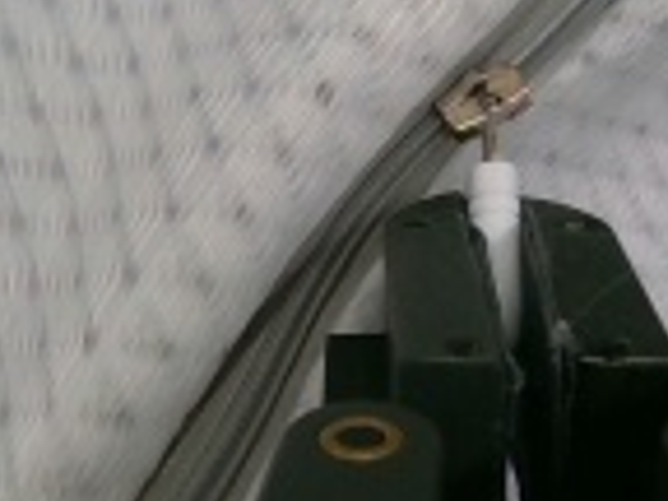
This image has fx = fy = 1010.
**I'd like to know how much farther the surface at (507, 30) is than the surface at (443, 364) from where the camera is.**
My estimate is 43 millimetres.

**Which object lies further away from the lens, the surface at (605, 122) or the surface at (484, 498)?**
Looks like the surface at (605, 122).

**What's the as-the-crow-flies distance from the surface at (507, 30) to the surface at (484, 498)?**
Around 62 millimetres, point to point.

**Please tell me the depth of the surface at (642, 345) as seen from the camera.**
I'd say 76 millimetres.

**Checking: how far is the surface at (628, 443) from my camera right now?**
75 millimetres from the camera.

